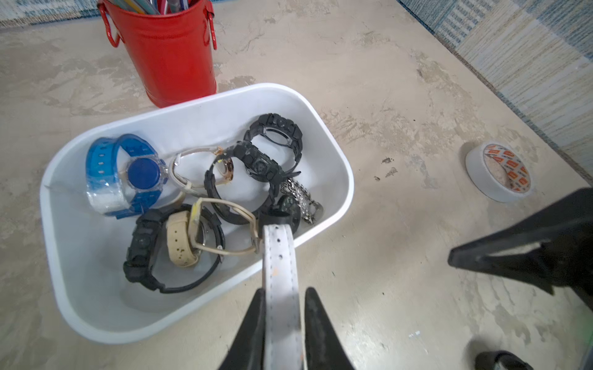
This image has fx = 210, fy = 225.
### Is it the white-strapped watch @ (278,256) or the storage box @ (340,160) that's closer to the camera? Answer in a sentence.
Between the white-strapped watch @ (278,256) and the storage box @ (340,160), the one closer to the camera is the white-strapped watch.

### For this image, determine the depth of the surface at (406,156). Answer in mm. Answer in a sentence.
The camera sees the surface at (406,156) at a depth of 314 millimeters.

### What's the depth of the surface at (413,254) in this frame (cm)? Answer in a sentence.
Measured from the camera, the surface at (413,254) is 25.3 centimeters away.

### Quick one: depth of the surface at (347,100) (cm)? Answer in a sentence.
The surface at (347,100) has a depth from the camera of 33.8 centimeters.

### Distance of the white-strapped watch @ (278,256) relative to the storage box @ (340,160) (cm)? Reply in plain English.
Straight-line distance, the storage box @ (340,160) to the white-strapped watch @ (278,256): 14.4 centimeters.

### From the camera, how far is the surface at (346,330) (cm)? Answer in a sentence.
The estimated depth of the surface at (346,330) from the camera is 20.7 centimeters.

